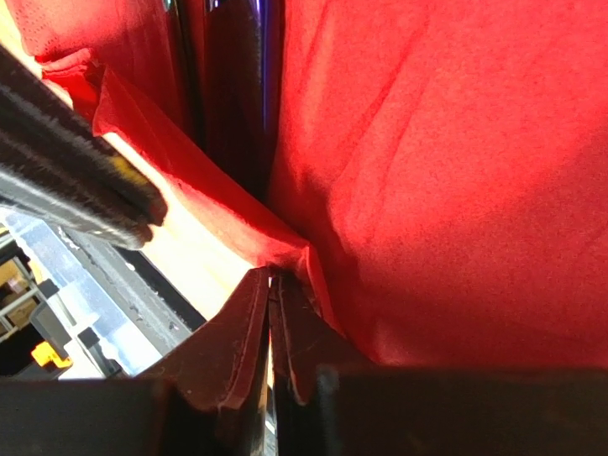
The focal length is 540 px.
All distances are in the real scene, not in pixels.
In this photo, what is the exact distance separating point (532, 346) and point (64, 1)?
0.137m

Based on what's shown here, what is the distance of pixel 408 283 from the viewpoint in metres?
0.107

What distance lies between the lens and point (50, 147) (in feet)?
0.280

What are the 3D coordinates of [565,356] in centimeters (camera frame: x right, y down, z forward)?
(4.1, 2.0, 8.8)

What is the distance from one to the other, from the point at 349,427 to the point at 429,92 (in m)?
0.055

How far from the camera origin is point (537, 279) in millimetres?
82

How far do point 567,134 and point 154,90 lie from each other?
99mm

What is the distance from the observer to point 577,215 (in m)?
0.070

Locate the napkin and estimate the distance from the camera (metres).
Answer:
(547,133), 0.066 metres

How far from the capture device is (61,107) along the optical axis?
0.086 m

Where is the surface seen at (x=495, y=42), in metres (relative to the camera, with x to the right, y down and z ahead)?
(0.022, -0.022, 0.064)

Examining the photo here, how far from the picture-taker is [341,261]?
120 millimetres

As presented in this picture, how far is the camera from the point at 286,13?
0.278ft

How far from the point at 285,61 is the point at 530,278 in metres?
0.052

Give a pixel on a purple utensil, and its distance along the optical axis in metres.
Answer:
(242,20), 0.092 metres

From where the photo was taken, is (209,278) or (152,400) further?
(209,278)

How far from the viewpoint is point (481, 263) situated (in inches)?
3.48

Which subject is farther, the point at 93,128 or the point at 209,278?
the point at 209,278

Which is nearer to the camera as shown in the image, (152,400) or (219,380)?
(152,400)
